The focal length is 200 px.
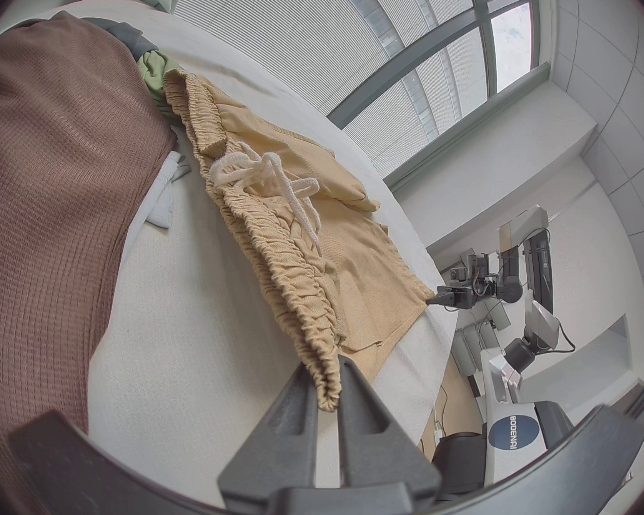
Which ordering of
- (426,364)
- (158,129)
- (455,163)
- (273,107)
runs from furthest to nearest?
(455,163)
(273,107)
(426,364)
(158,129)

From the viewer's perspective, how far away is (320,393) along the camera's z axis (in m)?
0.065

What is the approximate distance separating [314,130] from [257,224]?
646mm

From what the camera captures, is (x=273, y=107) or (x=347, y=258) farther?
(x=273, y=107)

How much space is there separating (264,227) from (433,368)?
42.3 cm

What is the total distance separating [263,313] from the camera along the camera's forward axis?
14.5cm

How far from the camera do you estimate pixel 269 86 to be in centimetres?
53.2

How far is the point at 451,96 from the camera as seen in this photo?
1.290 meters

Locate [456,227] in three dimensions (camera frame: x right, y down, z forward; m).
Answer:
(1.393, -0.307, 1.808)

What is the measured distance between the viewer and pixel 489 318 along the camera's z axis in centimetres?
182.7

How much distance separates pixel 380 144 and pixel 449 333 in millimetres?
1697

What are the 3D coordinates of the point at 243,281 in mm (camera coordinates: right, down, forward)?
(-60, 18, 147)

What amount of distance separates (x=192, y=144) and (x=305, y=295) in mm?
149

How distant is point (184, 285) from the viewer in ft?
0.368

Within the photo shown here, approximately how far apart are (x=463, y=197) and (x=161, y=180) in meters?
2.337

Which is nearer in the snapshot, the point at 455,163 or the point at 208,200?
the point at 208,200

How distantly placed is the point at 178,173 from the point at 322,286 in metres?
0.157

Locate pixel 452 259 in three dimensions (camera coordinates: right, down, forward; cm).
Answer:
(171.3, 2.5, 232.4)

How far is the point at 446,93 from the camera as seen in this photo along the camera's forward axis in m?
1.256

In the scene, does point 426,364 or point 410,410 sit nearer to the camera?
point 410,410

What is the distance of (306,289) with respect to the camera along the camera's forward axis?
0.090m

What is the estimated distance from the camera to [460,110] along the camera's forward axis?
1.449 m

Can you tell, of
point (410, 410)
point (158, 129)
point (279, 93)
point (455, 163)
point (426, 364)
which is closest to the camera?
point (158, 129)
